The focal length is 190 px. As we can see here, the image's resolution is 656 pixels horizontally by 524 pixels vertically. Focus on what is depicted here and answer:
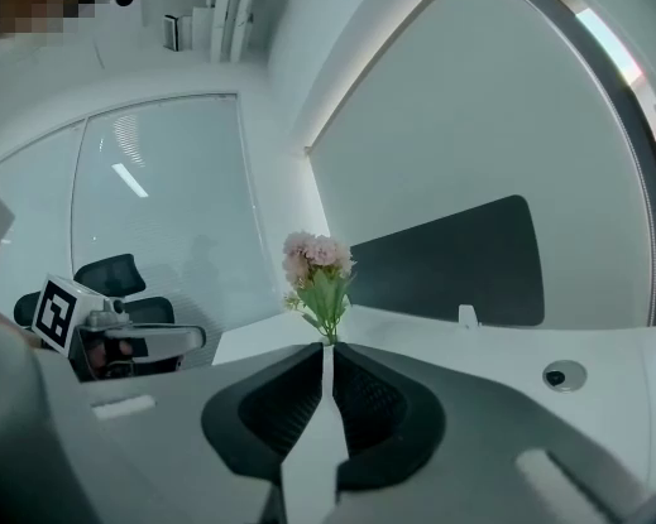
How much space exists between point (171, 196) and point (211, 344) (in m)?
0.851

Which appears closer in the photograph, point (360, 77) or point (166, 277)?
point (360, 77)

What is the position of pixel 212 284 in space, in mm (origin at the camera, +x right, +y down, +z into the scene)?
(-621, 128, 948)

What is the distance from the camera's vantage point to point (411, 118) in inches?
19.25

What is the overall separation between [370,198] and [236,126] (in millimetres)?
1072

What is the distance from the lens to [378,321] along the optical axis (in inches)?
22.74

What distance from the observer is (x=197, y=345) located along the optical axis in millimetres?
199

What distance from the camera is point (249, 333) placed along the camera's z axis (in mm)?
784

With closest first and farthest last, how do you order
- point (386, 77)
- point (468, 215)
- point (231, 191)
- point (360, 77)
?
point (468, 215), point (386, 77), point (360, 77), point (231, 191)

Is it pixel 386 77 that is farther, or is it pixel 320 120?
pixel 320 120

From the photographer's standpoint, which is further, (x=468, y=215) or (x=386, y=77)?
(x=386, y=77)

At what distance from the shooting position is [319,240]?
0.263 m

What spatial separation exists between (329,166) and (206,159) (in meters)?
0.756

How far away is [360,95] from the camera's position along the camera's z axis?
63.0cm

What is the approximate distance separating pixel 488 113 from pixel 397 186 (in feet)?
1.203

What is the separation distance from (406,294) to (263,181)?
3.320ft

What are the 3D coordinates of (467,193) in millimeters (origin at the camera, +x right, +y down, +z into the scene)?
(375, -180, 427)

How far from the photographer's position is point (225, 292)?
974mm

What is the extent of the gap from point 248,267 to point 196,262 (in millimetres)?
286

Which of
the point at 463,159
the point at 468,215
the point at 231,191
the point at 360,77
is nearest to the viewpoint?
the point at 468,215

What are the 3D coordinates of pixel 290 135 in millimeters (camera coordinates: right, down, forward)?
(-228, -746, 988)

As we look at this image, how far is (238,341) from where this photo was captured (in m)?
0.716

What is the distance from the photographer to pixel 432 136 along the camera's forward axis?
0.455 m
